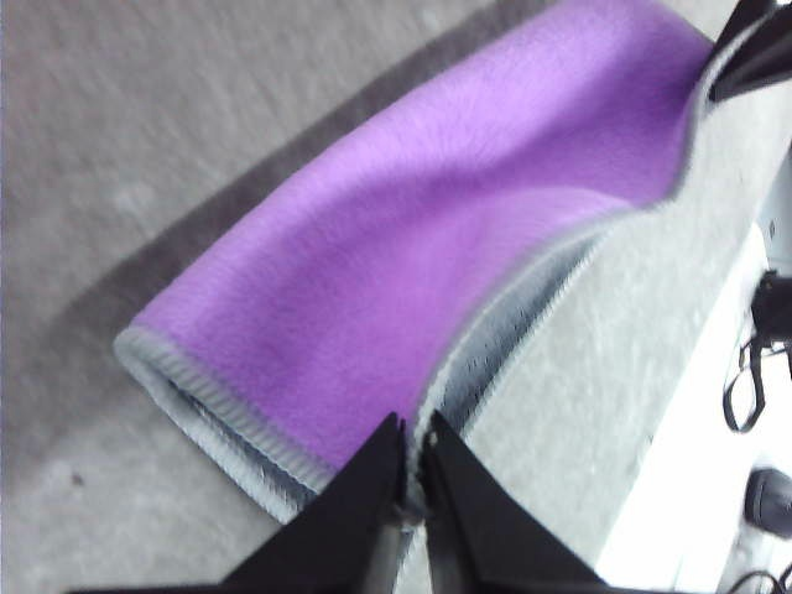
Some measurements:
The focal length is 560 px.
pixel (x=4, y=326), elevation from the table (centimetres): 0.0
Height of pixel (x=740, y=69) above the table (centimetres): 7.5
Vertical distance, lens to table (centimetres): 15.0
